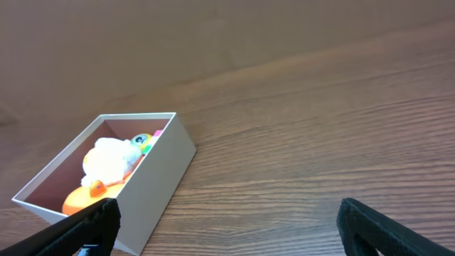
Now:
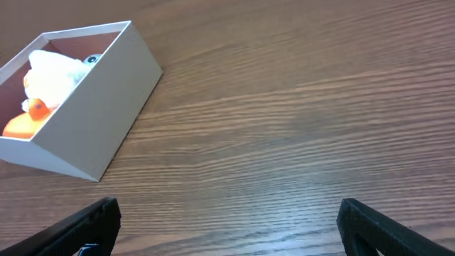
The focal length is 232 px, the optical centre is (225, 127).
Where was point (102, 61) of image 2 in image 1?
[152, 150]
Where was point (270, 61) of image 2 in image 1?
[292, 147]
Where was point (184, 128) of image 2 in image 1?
[217, 208]
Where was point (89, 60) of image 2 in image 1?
[136, 140]
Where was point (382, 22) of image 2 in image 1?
[389, 117]
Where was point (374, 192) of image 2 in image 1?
out of view
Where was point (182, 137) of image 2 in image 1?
[215, 217]
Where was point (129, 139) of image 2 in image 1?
[166, 214]
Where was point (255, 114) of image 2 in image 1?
[281, 200]
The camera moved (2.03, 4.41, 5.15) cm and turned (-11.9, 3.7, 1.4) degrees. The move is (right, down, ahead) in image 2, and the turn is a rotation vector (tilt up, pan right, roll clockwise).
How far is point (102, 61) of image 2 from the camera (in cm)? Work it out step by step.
Same point in image 1: (152, 150)
Lens distortion: small
Corrected for the turn = (152, 150) rotated by (11.9, -3.7, -1.4) degrees = (135, 104)
Disparity in y = 104 − 61 = 43 px
Pixels from centre = 104 − 127 = -23 px
Depth = (focal length × move down − pixels from centre × move ahead) ÷ disparity = (232 × 4.41 − (-23) × 5.15) ÷ 43 = (1023.12 − (-118.45)) ÷ 43 = 1141.57 ÷ 43 = 26.5 cm
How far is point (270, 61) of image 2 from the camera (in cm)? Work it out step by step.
Same point in image 1: (292, 147)
Lens distortion: small
Corrected for the turn = (292, 147) rotated by (11.9, -3.7, -1.4) degrees = (276, 97)
Disparity in y = 97 − 61 = 36 px
Pixels from centre = 97 − 127 = -30 px
Depth = (focal length × move down − pixels from centre × move ahead) ÷ disparity = (232 × 4.41 − (-30) × 5.15) ÷ 36 = (1023.12 − (-154.5)) ÷ 36 = 1177.62 ÷ 36 = 32.7 cm
